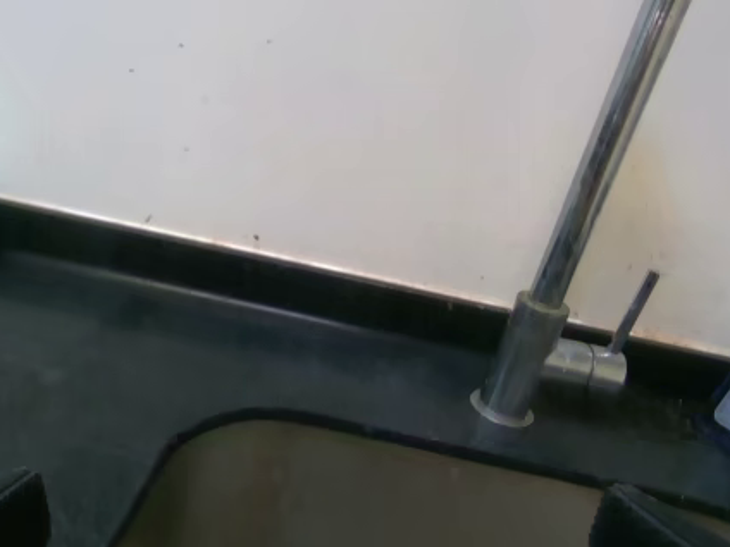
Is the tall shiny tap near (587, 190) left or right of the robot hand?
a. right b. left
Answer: a
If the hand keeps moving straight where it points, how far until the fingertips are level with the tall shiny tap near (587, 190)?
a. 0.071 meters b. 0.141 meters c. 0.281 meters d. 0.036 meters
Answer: c
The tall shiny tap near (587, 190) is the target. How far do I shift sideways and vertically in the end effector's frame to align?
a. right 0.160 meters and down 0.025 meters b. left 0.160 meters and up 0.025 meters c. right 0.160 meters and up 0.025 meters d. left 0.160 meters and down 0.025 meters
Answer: a
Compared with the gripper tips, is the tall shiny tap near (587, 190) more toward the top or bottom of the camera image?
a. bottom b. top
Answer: b
